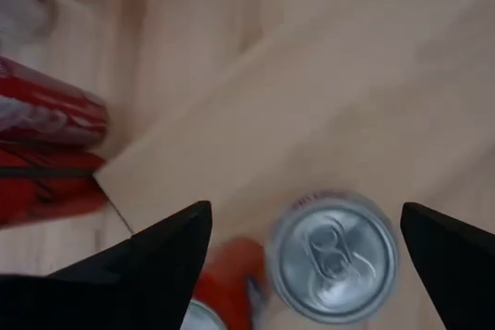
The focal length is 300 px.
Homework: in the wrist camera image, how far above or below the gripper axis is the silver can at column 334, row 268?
Down: 30 millimetres.
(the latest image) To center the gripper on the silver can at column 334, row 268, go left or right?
Right.
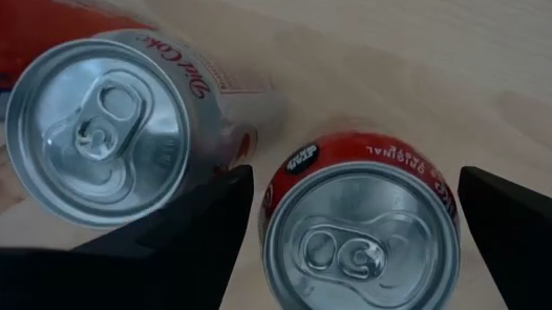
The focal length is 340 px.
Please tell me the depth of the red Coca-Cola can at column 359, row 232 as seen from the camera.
93 millimetres.
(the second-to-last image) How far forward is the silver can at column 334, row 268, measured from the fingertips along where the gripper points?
9 millimetres.
